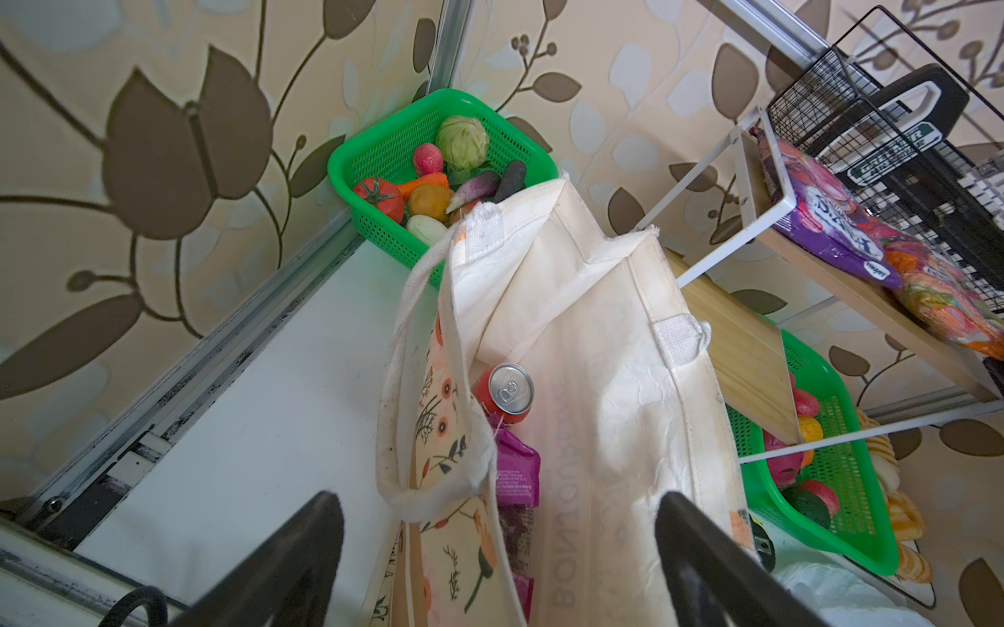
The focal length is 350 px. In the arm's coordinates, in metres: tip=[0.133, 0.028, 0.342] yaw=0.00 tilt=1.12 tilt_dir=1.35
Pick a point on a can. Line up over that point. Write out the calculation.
Can: pixel (503, 390)
Going straight down, the gripper lands at: (357, 561)
Gap right in the image ≈ 0.106 m
Gap up in the image ≈ 0.138 m
Image right, in the arm's axes = (cos(yaw), sin(yaw)) = (cos(0.00), sin(0.00)) = (1.000, 0.000)
Image up, in the arm's axes = (-sin(yaw), cos(yaw)) = (0.000, 1.000)
Move = gap right × image right + gap up × image up = 0.106 × (1.000, 0.000) + 0.138 × (0.000, 1.000) = (0.106, 0.138) m
Goal = tip + move = (0.133, 0.028) + (0.106, 0.138) = (0.239, 0.166) m
Distance to move = √(0.106² + 0.138²) = 0.174 m
Lined up before the move (within 0.02 m)? 0.174 ≥ 0.02, so no
